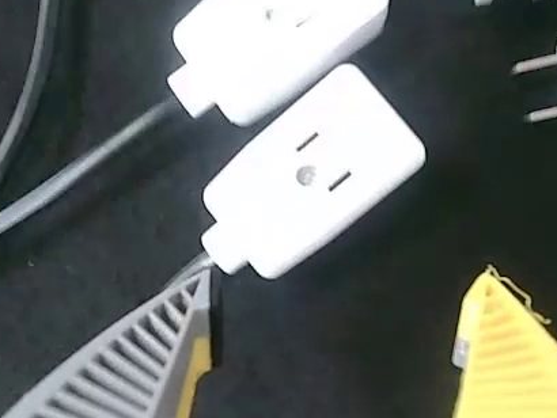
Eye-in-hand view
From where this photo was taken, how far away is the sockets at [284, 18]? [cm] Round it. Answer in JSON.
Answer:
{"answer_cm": 15}
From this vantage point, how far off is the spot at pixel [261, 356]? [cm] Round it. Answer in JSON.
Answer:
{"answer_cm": 17}
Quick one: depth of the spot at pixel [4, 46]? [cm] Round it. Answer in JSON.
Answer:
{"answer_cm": 18}
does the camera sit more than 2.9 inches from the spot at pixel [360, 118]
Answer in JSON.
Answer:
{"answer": true}
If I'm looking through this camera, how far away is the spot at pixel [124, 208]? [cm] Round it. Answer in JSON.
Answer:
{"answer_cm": 17}
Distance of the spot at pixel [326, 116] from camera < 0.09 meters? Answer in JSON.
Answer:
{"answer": false}
